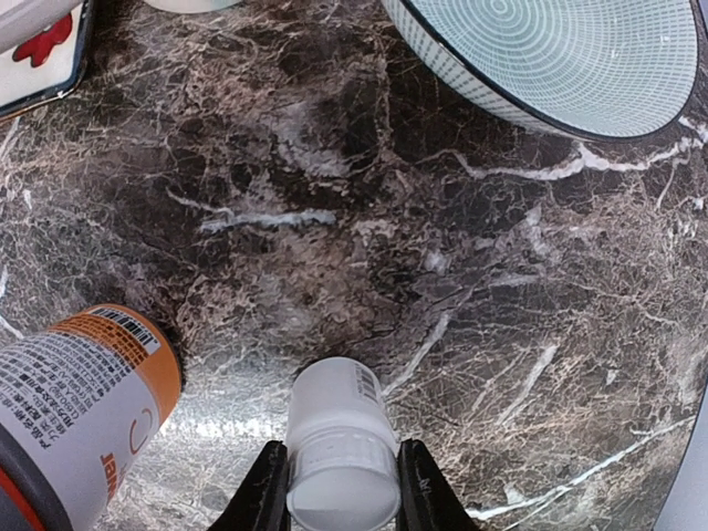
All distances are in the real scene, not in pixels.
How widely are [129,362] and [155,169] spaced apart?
67 millimetres

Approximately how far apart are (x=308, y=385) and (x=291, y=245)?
1.87 inches

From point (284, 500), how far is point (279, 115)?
11.6cm

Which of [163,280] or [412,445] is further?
[163,280]

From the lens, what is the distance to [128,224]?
0.12 m

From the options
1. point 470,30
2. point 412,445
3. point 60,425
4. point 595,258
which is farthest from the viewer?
point 595,258

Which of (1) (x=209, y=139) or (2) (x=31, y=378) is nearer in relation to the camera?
(2) (x=31, y=378)

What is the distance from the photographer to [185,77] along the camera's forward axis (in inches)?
4.63

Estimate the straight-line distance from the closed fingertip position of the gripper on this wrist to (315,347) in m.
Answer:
0.05

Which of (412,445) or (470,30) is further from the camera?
(470,30)

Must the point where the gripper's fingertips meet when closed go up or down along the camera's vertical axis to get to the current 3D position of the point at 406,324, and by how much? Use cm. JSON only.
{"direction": "up", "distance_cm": 3.1}

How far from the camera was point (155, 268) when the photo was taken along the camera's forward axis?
12.7 cm

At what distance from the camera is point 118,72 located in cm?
11.5

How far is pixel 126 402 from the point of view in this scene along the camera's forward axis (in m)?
0.09

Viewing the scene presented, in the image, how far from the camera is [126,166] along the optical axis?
0.12m

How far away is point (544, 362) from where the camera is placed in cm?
14.2

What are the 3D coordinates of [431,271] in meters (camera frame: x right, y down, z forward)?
(0.032, 0.002, 0.133)

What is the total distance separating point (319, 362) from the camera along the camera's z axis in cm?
13.4

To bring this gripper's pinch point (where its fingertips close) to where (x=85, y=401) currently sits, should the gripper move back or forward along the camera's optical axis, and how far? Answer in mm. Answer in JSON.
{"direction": "back", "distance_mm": 20}

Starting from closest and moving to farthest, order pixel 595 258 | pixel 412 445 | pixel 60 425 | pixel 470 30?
1. pixel 60 425
2. pixel 412 445
3. pixel 470 30
4. pixel 595 258

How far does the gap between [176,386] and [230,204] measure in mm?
69

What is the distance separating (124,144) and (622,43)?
0.18m

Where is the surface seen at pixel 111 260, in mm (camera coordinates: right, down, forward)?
(-88, -2, 125)

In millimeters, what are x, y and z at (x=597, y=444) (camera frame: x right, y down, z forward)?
(133, 93, 153)

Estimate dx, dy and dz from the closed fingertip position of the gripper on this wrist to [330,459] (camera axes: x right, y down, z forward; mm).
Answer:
(-3, -8, -15)

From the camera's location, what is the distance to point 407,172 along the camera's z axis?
0.13 m

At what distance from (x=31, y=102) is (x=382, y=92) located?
5.13 inches
